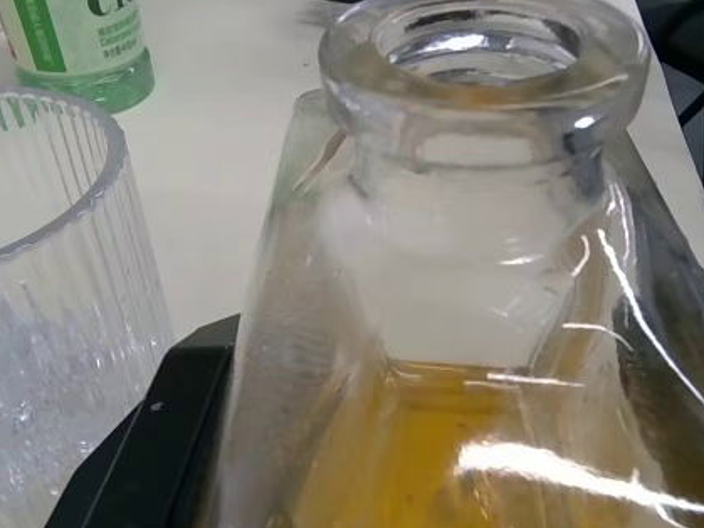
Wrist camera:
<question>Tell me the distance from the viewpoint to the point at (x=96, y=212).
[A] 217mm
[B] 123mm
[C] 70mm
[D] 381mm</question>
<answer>B</answer>
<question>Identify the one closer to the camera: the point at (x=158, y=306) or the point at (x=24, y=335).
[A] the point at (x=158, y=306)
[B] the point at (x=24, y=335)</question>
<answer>B</answer>
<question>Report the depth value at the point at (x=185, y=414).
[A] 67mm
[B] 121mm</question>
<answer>A</answer>
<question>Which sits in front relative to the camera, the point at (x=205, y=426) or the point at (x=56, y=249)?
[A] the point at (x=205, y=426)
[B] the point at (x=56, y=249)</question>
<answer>A</answer>
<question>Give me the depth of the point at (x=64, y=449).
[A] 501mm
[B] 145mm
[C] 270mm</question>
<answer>B</answer>
